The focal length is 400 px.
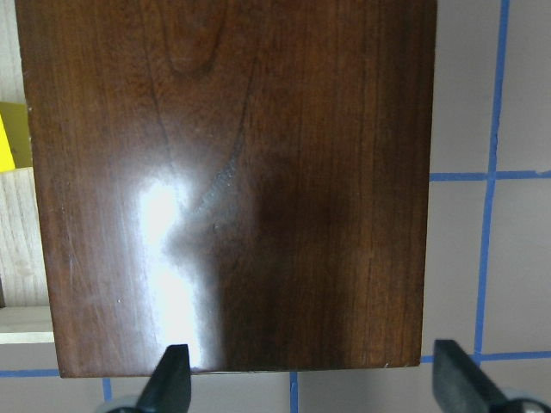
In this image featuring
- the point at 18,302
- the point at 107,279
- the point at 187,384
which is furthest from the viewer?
the point at 18,302

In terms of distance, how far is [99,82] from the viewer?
0.25 meters

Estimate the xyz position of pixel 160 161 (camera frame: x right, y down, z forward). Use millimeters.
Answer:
(-76, -30, 258)

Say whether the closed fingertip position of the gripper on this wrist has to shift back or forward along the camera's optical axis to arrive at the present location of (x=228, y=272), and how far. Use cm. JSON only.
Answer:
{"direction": "forward", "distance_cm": 11.2}

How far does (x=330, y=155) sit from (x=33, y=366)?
49.0 centimetres

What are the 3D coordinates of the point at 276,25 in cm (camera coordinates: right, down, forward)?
(-0.1, -11.3, 24.6)

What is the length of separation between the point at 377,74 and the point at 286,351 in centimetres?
19.8

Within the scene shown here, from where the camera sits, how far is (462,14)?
0.45 m

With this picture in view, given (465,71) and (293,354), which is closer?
(293,354)

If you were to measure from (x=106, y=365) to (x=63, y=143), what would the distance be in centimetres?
15.5

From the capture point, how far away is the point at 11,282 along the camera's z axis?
36.0 centimetres

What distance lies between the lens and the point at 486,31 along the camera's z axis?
0.46 metres

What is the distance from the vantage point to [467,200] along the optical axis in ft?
1.61

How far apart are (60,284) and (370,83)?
24.4cm

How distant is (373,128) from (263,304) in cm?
14.0

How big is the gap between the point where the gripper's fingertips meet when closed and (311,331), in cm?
12.6

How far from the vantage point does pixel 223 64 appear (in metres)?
0.25

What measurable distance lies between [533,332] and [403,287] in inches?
14.40

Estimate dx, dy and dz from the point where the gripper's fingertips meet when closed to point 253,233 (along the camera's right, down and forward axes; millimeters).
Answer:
(-29, -40, 108)

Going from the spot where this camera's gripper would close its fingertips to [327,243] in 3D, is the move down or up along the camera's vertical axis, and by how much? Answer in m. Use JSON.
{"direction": "up", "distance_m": 0.033}

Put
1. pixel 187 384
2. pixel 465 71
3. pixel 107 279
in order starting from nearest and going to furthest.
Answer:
1. pixel 187 384
2. pixel 107 279
3. pixel 465 71

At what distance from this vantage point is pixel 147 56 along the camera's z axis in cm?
24.7

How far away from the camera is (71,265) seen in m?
0.27

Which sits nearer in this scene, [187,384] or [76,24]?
[187,384]

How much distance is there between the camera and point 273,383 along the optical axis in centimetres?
51.9

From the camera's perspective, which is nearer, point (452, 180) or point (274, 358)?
point (274, 358)

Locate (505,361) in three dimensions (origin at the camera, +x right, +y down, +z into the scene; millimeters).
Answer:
(304, 205, 530)
